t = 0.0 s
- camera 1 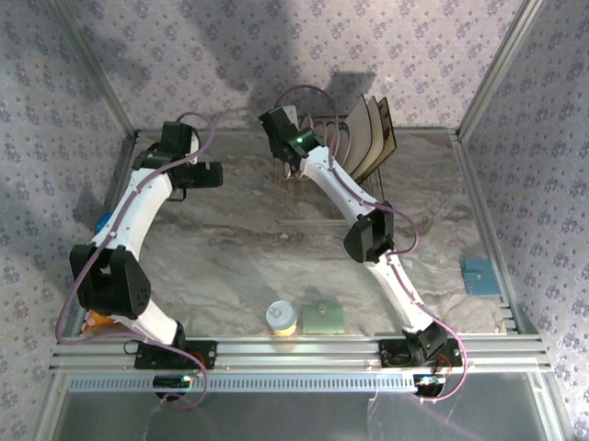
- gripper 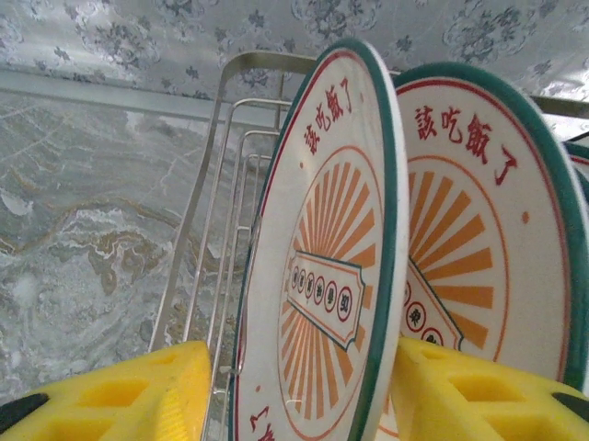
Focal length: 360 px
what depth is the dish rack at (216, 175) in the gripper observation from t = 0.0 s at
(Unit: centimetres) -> 29.9 centimetres
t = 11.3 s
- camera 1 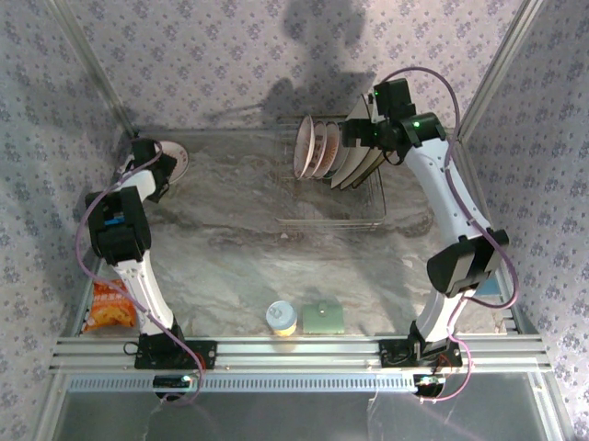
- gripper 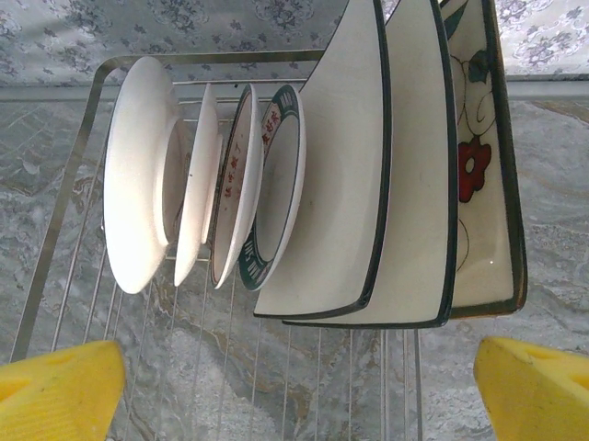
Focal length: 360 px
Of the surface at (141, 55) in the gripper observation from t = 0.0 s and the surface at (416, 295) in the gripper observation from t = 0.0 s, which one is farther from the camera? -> the surface at (141, 55) in the gripper observation from t = 0.0 s
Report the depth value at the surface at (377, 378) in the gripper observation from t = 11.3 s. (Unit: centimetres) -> 34.9 centimetres
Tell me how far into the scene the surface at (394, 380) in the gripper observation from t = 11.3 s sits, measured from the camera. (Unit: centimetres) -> 34.7 centimetres
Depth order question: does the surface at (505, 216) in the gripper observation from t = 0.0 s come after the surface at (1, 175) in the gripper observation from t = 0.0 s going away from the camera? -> nope
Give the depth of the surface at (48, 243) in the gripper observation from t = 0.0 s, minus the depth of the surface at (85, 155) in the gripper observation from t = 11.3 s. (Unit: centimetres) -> -19.9 centimetres
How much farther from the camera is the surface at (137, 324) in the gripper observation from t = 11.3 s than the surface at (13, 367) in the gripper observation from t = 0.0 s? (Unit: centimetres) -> 15.8 centimetres
